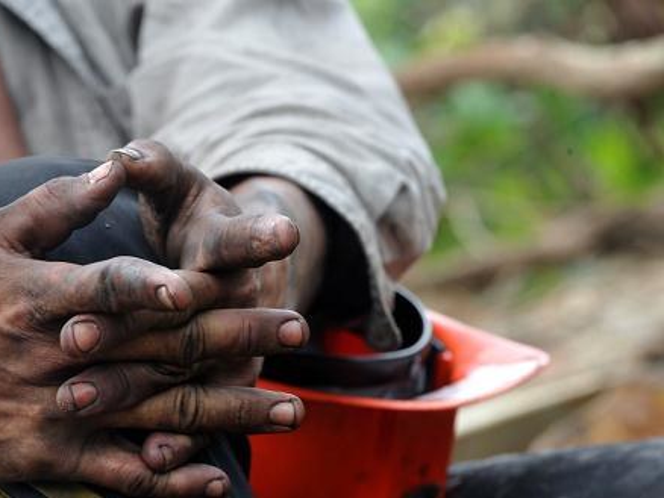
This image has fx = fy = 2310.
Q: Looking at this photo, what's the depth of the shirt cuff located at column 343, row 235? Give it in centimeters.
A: Approximately 112.2 cm
